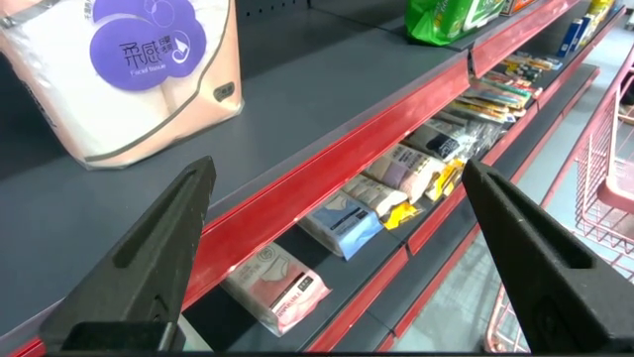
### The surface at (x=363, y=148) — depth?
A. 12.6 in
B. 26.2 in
A. 12.6 in

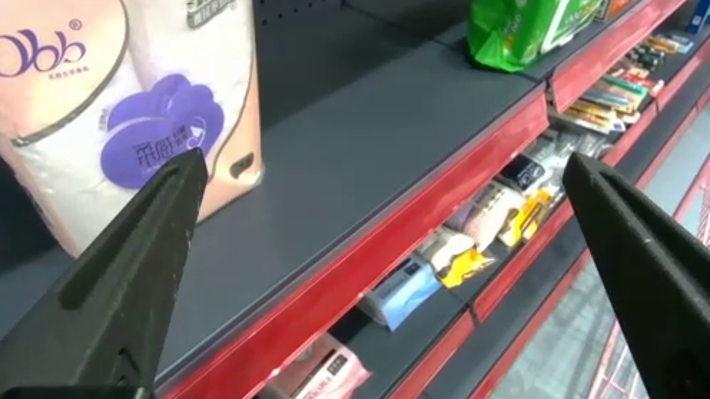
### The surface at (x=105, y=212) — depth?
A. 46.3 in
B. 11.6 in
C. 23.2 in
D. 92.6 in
B. 11.6 in

